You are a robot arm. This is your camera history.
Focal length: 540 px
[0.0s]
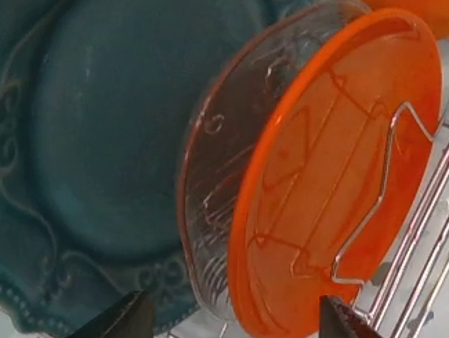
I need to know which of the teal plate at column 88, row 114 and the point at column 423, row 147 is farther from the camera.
point at column 423, row 147
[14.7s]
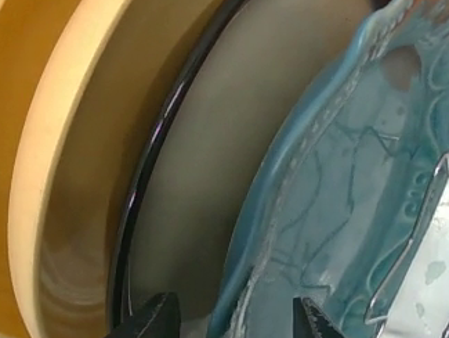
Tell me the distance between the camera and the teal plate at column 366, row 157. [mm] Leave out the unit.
201
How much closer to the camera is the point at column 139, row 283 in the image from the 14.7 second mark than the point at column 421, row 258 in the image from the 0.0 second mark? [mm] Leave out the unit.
145
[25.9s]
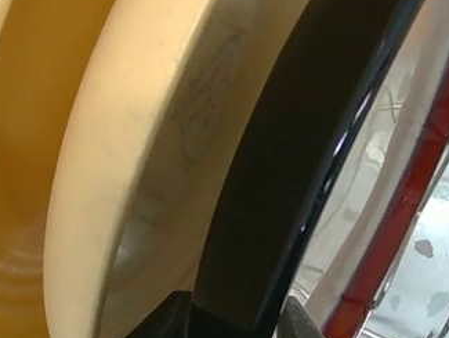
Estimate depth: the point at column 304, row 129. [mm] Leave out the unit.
96
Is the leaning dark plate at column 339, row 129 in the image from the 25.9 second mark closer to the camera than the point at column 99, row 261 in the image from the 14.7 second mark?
Yes
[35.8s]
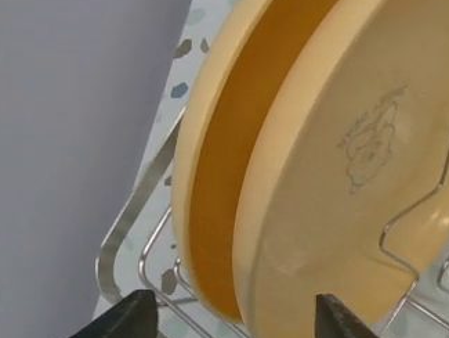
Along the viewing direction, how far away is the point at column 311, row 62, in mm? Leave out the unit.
149
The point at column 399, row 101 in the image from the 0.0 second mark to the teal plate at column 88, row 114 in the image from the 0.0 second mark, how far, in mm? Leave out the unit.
128
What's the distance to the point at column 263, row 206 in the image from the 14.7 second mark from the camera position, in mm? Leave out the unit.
119
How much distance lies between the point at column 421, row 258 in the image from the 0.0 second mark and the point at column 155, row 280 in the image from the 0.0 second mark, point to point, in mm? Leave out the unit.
149
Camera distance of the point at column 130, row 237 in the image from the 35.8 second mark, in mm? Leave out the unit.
420
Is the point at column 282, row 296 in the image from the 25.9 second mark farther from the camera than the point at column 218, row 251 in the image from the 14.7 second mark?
No
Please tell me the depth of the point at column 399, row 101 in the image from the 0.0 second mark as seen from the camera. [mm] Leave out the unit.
230
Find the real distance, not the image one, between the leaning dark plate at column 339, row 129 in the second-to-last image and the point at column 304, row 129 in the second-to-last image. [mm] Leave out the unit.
7
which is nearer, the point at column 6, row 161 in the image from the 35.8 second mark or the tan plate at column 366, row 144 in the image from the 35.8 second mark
tan plate at column 366, row 144 in the image from the 35.8 second mark
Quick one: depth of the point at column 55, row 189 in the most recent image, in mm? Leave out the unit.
411
